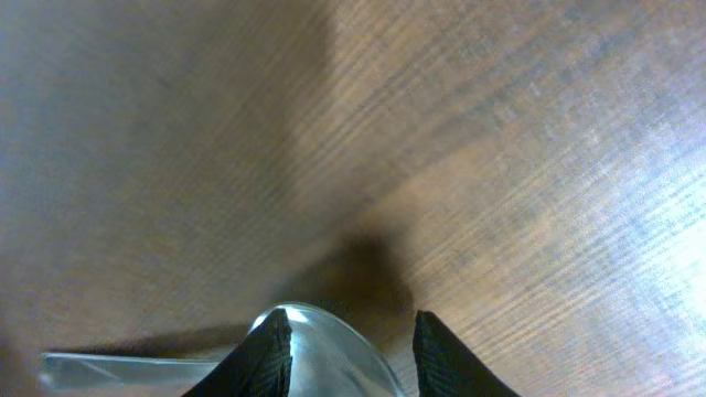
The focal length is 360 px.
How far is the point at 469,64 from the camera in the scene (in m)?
0.09

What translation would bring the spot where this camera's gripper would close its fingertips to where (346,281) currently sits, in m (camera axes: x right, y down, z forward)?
(-0.001, -0.009, 0.017)

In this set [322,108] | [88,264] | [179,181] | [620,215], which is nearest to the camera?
[620,215]

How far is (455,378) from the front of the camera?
0.06 metres

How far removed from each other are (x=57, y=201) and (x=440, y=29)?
0.17 m

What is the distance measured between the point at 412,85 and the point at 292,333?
0.09 m

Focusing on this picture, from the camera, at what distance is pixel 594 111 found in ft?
0.27

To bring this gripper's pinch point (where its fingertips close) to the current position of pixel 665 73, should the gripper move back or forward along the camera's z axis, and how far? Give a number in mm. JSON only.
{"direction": "back", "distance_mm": 17}

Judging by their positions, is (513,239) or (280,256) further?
(280,256)

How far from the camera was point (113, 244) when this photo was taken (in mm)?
145

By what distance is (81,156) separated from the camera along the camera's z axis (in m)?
0.14

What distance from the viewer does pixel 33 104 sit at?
15.0cm

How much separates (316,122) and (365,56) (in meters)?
0.02

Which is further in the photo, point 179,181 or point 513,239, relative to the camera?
point 179,181

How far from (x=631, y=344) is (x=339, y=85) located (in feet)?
0.33

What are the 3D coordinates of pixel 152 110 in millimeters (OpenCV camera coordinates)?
(-71, -31, 128)

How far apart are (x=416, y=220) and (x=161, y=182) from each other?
0.09m

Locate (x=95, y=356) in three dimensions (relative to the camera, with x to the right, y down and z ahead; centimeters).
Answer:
(-11.5, 7.2, 15.9)

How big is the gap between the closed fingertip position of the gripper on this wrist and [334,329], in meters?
0.02

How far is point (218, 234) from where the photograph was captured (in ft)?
0.41

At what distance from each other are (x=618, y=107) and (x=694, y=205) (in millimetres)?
27

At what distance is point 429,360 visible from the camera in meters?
0.08

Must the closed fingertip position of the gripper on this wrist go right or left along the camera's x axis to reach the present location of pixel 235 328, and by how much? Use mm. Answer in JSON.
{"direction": "left", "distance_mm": 41}

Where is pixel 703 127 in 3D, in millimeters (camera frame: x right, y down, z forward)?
(77, -15, 77)

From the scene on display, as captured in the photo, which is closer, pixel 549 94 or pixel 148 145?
pixel 549 94

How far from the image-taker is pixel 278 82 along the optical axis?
11.0 centimetres

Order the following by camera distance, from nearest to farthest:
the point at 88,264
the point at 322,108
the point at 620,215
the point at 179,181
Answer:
the point at 620,215 → the point at 322,108 → the point at 179,181 → the point at 88,264
